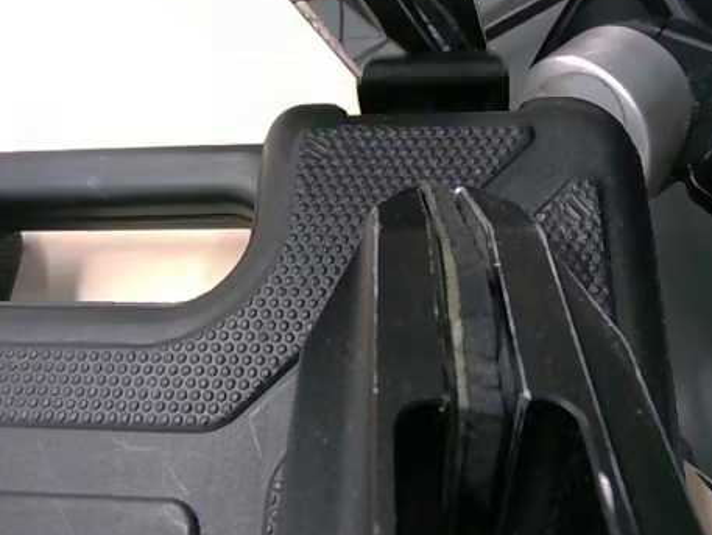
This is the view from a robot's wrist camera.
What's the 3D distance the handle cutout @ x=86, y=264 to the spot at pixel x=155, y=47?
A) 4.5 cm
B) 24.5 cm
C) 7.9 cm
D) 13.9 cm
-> C)
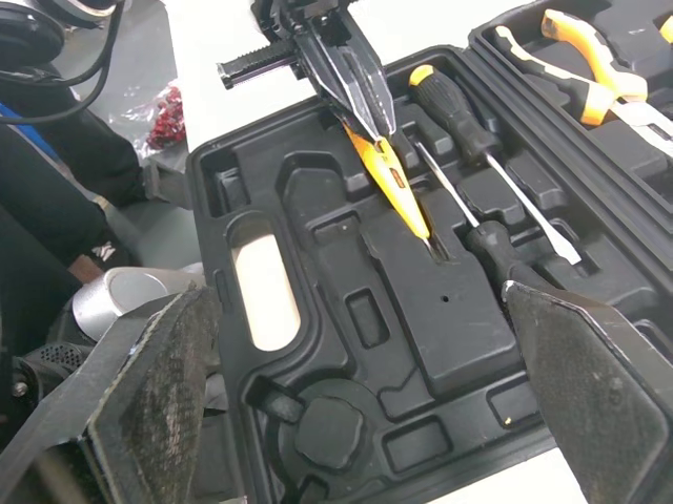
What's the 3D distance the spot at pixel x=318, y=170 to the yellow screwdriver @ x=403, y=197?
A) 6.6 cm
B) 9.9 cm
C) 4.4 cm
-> A)
